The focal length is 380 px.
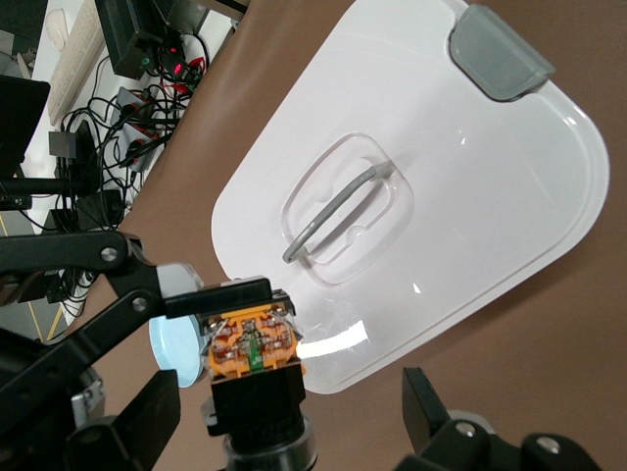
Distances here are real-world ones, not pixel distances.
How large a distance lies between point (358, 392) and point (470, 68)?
417 mm

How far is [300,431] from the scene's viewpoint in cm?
12.1

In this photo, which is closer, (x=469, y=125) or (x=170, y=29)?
(x=469, y=125)

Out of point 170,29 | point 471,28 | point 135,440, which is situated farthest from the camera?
point 170,29

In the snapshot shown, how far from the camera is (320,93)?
1.030 ft

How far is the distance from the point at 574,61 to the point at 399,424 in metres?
0.433

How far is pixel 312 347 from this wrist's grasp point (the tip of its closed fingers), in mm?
188

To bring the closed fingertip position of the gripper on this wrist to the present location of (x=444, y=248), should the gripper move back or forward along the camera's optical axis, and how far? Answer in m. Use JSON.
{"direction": "forward", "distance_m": 0.099}

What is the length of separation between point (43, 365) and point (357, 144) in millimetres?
246

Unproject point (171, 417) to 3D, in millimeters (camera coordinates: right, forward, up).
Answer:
(-54, 141, -68)

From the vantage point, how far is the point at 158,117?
74.5cm

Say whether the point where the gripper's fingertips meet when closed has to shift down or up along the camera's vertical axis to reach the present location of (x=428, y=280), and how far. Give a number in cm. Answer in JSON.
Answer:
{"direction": "up", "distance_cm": 2.9}

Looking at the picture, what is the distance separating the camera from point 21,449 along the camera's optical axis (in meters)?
0.103

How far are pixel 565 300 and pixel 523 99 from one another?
0.221 metres

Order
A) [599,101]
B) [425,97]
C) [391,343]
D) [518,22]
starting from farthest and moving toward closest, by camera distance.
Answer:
[518,22] → [599,101] → [391,343] → [425,97]

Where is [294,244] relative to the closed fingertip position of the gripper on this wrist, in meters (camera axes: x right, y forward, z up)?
(-0.006, 0.135, 0.054)

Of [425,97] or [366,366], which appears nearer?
[425,97]

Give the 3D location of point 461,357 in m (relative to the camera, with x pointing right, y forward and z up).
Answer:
(0.161, 0.415, -0.132)

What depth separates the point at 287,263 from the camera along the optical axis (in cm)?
35.7

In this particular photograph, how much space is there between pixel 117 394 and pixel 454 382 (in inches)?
36.39

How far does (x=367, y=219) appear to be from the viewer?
30.0cm

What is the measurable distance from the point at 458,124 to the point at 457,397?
317 millimetres

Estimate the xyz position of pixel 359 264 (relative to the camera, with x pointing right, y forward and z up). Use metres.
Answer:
(0.035, 0.311, -0.022)

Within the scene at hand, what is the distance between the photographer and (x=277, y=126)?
0.347m

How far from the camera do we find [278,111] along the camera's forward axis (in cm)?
34.4

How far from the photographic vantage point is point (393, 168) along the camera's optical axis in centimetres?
28.1

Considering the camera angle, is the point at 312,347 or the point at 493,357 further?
the point at 493,357
